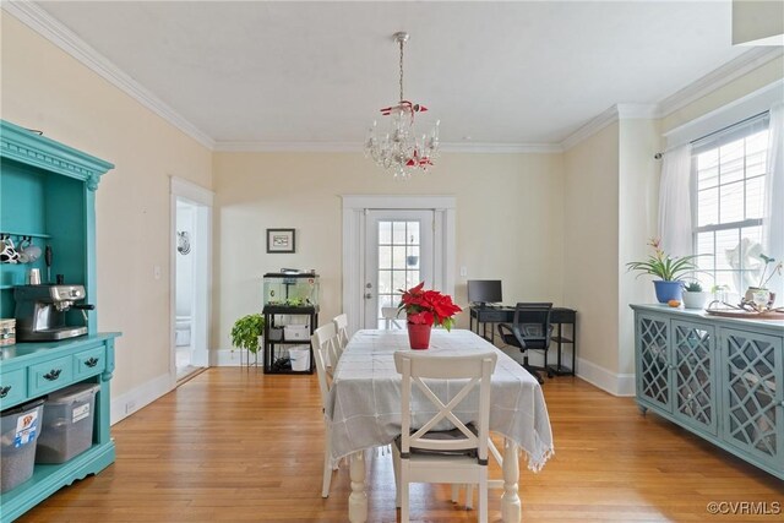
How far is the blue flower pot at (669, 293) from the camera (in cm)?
336.3
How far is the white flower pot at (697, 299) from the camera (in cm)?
312.7
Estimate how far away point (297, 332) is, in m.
4.80
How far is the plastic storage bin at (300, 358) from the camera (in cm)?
475.8
